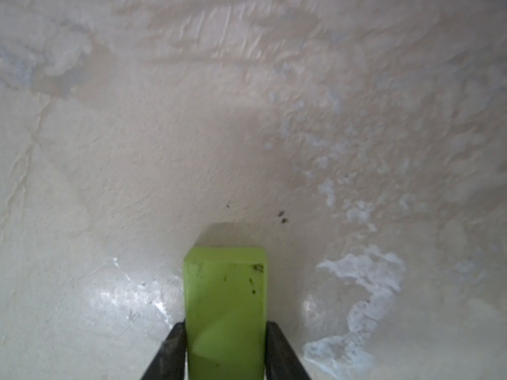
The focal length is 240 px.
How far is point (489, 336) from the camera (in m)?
0.096
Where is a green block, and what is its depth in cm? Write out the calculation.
Location: (223, 273)
Edge pixels: (186, 330), (265, 330)
Apparent span = 265 - 186 = 79 px
Real span ≈ 2.9 cm
Distance = focal length * real span / apparent span = 240 * 2.9 / 79 = 8.8 cm
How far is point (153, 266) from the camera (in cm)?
10.1
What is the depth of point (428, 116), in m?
0.084
